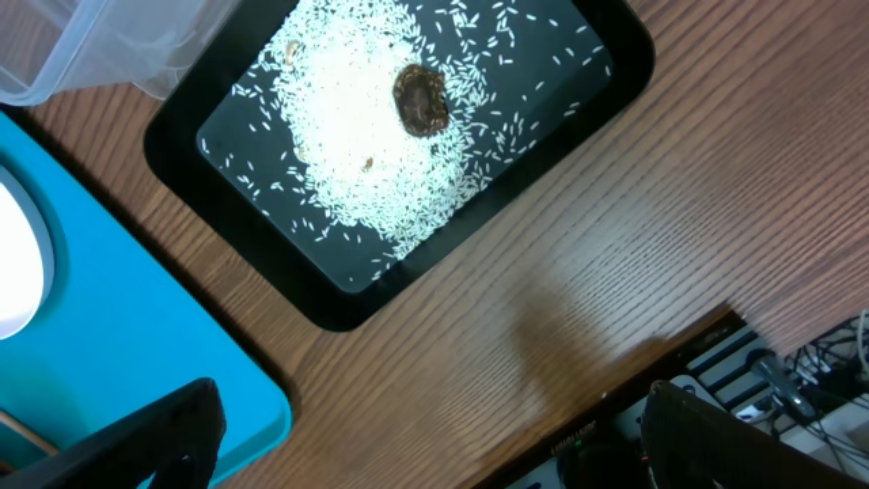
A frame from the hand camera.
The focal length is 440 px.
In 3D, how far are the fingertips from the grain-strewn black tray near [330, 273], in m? 0.259 meters
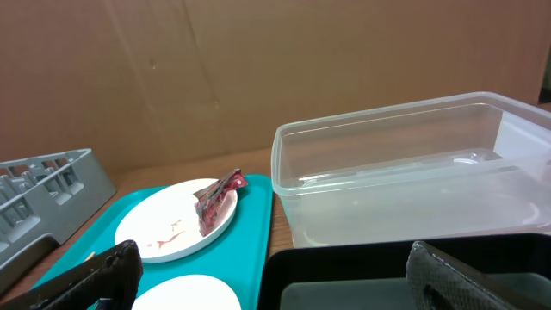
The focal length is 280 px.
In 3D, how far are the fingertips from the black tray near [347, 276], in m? 0.229 meters
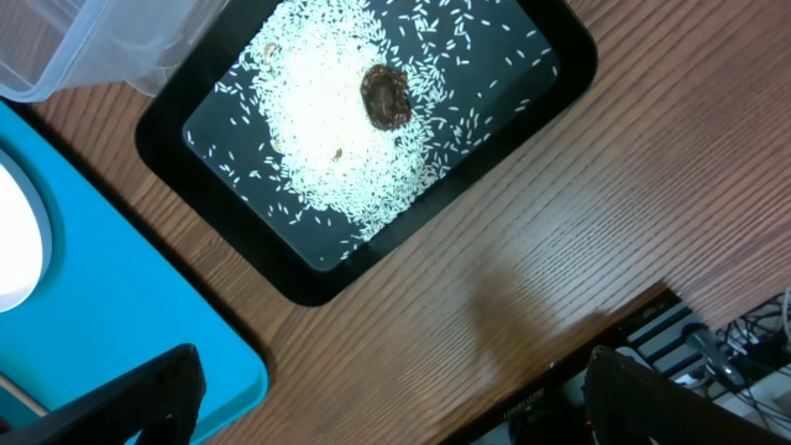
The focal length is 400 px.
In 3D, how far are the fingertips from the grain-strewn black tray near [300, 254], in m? 0.261 meters
